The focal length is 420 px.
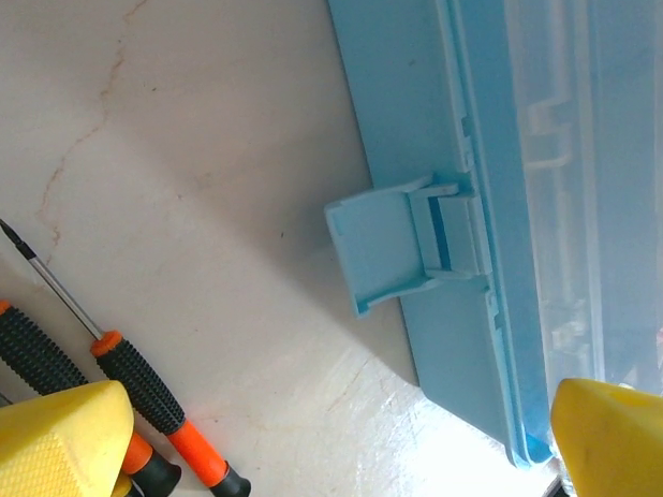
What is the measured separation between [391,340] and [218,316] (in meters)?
0.103

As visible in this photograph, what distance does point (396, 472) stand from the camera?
10.04 inches

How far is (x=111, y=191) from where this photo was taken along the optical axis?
0.150 m

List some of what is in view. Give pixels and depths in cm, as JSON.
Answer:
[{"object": "latch", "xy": [402, 246], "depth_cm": 18.7}]

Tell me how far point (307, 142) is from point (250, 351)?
9.8 centimetres

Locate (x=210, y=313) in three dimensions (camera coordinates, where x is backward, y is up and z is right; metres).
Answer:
(-0.177, -0.027, -0.050)

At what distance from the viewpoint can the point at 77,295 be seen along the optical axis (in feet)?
0.487

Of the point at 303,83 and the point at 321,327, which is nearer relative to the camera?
the point at 303,83

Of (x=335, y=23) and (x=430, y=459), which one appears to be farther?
(x=430, y=459)

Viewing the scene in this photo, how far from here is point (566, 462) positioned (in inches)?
3.52

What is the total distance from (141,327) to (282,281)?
0.062 meters

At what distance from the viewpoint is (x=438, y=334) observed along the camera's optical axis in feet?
0.704

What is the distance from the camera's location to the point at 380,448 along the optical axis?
0.802 feet

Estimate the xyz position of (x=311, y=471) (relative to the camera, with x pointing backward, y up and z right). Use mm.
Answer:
(-218, -115, -10)

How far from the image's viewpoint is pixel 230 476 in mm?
180

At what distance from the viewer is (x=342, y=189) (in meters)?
0.205

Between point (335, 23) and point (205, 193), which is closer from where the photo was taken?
point (205, 193)
